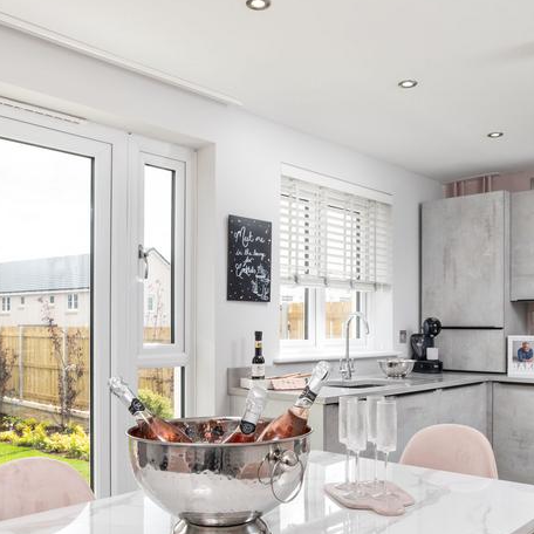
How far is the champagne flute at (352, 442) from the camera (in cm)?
166.7
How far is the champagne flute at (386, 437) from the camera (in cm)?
162.7
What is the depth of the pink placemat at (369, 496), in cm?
158.7
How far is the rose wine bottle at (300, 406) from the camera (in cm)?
129.2
